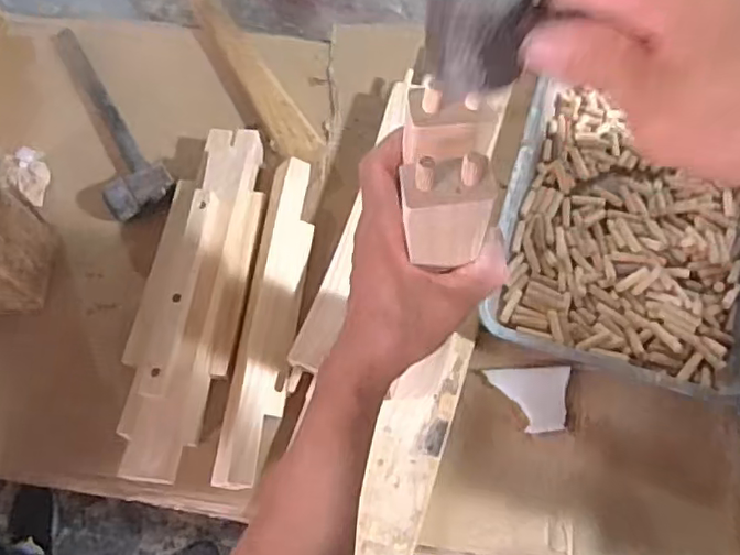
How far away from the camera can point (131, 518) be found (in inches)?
56.59

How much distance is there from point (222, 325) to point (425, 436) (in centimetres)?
25.0

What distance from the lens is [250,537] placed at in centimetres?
41.9

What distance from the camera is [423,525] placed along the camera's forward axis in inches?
26.38

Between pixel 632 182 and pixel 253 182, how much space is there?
0.458 m

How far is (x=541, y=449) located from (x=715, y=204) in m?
0.353

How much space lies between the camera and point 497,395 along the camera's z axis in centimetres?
72.0

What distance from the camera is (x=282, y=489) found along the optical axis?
423mm

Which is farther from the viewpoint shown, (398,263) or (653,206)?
(653,206)

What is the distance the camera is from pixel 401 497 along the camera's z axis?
662 millimetres

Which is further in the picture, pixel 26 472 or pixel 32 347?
pixel 32 347

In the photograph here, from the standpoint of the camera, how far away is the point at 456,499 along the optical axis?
0.685 m

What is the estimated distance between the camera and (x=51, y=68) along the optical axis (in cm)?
93.9

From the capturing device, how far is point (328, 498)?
0.418 metres

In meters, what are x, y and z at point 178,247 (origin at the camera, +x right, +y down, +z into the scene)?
(-0.207, -0.033, 0.722)

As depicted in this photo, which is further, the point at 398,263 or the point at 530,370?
the point at 530,370

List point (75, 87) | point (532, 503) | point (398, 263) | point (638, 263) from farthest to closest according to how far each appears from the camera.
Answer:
1. point (75, 87)
2. point (638, 263)
3. point (532, 503)
4. point (398, 263)

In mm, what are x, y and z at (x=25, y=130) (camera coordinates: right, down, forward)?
(-459, -196, 892)

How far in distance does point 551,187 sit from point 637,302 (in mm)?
171

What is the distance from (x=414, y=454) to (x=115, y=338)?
36.2 cm

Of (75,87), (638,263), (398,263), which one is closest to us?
(398,263)

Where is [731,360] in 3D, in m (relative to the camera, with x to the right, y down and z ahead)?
(0.378, 0.087, 0.699)

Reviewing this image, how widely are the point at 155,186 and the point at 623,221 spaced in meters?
0.551
